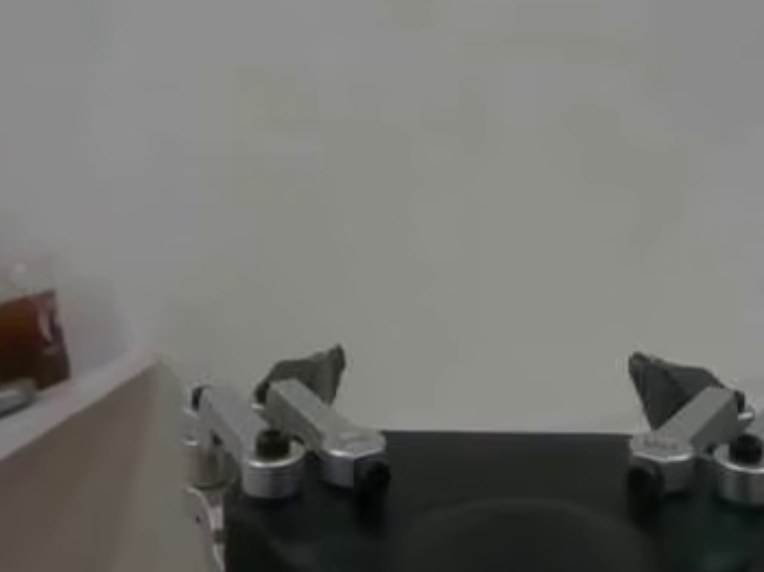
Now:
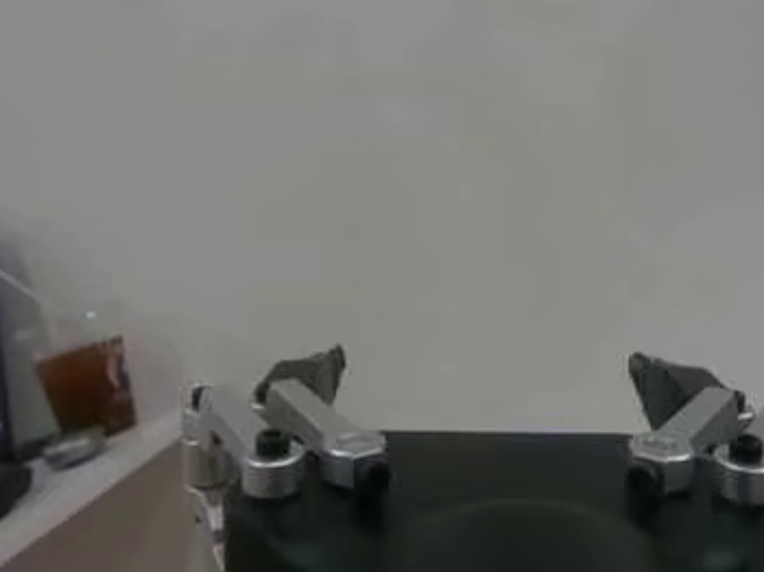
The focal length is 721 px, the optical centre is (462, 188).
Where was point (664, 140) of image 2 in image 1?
[596, 99]
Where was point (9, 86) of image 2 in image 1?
out of view
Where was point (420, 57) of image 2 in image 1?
[357, 12]
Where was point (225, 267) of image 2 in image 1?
[161, 221]
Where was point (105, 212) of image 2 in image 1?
[36, 165]
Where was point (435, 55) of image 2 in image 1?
[373, 10]
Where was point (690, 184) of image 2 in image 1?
[621, 142]
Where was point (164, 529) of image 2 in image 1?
[100, 482]
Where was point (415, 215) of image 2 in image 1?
[352, 169]
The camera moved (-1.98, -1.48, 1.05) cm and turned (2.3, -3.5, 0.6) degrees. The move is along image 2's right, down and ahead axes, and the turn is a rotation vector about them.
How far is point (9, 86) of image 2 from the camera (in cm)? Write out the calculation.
Match in image 1: out of view, so can't triangulate
Estimated depth ≈ 78.0 cm
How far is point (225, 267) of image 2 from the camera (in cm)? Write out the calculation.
Match in image 1: (161, 221)
Lens distortion: small
With the camera's turn undone = (161, 221) rotated by (-2.3, 3.5, -0.6) degrees = (211, 252)
Parallax in y = 252 - 267 = -15 px
Pixels from centre = 252 - 188 = 64 px
Depth = (focal length × move down - pixels from centre × move ahead) / parallax = (721 × (-1.48) - 64 × 1.05) / (-15) = (-1067.08 - 67.2) / (-15) = -1134.28 / (-15) = 75.6 cm
